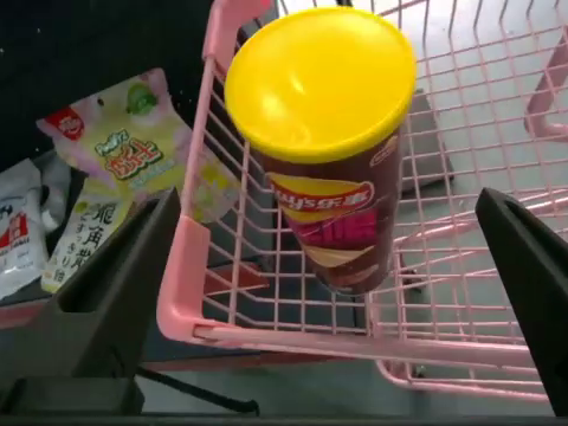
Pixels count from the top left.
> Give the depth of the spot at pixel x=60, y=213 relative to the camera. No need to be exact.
Roughly 67 cm.
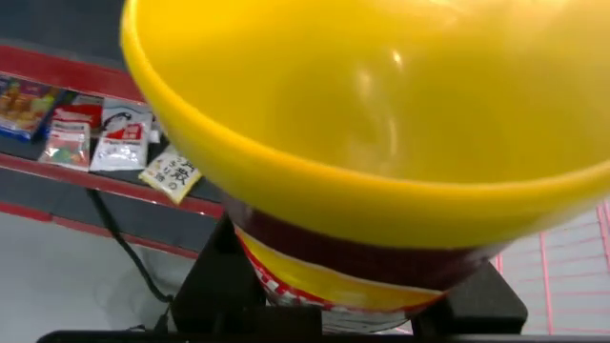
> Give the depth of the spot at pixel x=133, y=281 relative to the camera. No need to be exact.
Roughly 112 cm.
